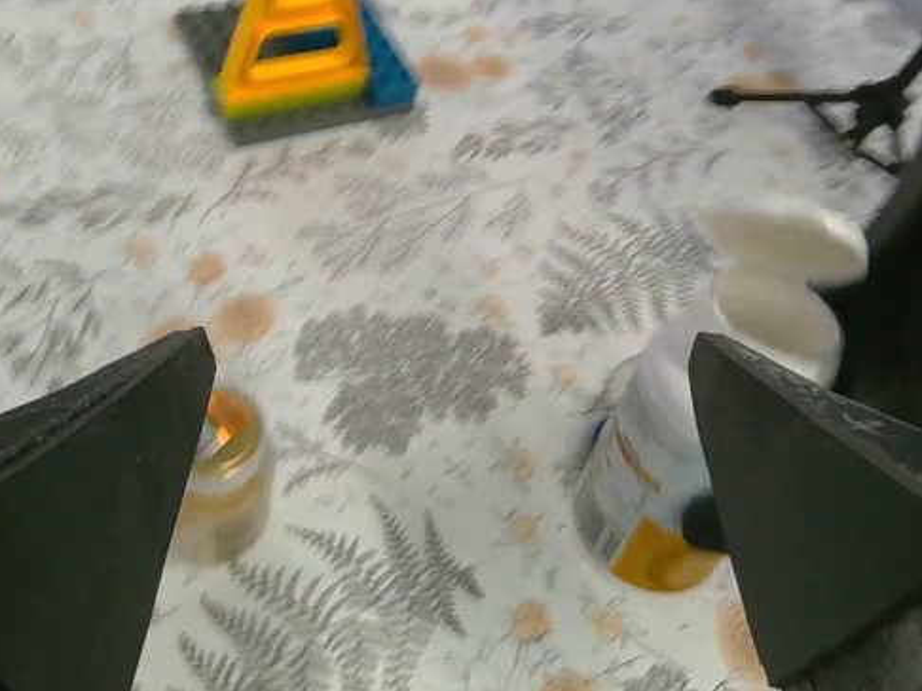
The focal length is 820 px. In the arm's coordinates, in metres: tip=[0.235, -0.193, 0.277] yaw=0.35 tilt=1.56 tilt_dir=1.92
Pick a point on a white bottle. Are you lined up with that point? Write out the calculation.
White bottle: pixel (793, 247)
Going straight down, the gripper lands at: (315, 671)
Offset right in the image ≈ 0.093 m
Offset up in the image ≈ 0.051 m
Image right, in the arm's axes = (cos(yaw), sin(yaw)) = (cos(0.35), sin(0.35)) = (0.939, 0.343)
Image up, in the arm's axes = (-sin(yaw), cos(yaw)) = (-0.343, 0.939)
Move = offset right × image right + offset up × image up = 0.093 × (0.939, 0.343) + 0.051 × (-0.343, 0.939) = (0.070, 0.080) m
Goal = tip + move = (0.235, -0.193) + (0.070, 0.080) = (0.305, -0.113) m
Distance to move = √(0.070² + 0.080²) = 0.106 m
Lined up (within 0.02 m)? 0.106 ≥ 0.02, so no
